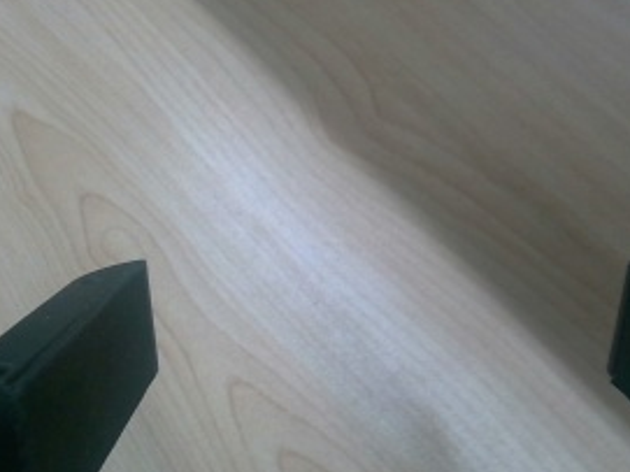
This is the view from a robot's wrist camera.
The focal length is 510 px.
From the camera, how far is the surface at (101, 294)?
About 8.0 centimeters.
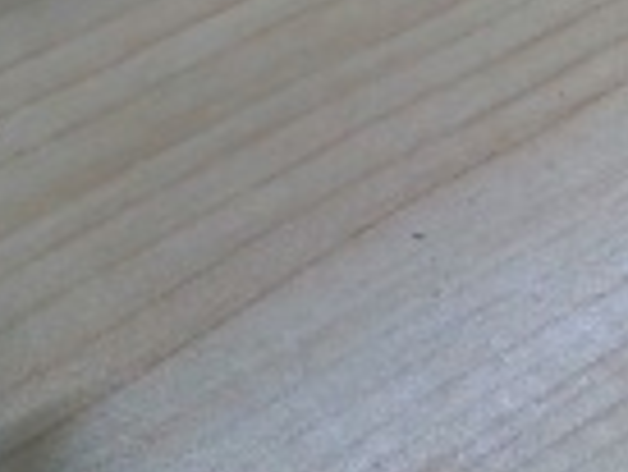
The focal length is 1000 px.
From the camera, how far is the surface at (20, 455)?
About 13.2 centimeters.
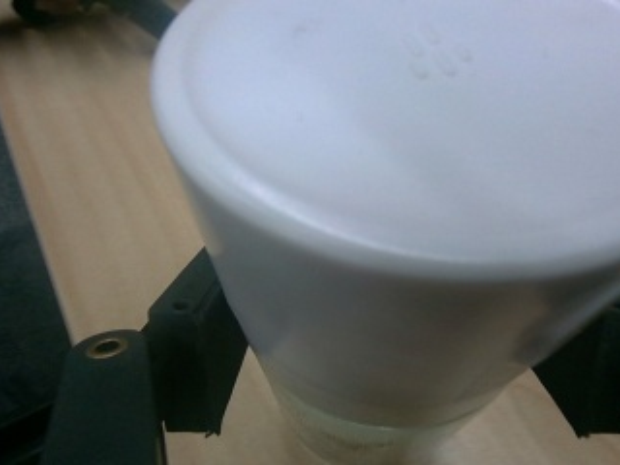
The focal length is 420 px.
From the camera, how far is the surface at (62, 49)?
About 31.7 centimeters.
